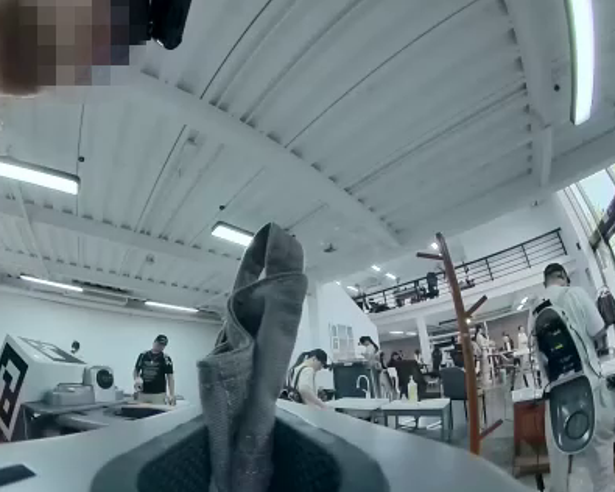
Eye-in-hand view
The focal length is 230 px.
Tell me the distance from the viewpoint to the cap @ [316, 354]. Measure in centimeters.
223.3
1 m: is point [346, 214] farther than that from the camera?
Yes.
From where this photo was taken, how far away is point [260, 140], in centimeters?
171.7
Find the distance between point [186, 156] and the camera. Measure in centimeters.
172.8
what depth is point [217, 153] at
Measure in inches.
70.1
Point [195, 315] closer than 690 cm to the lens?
Yes.
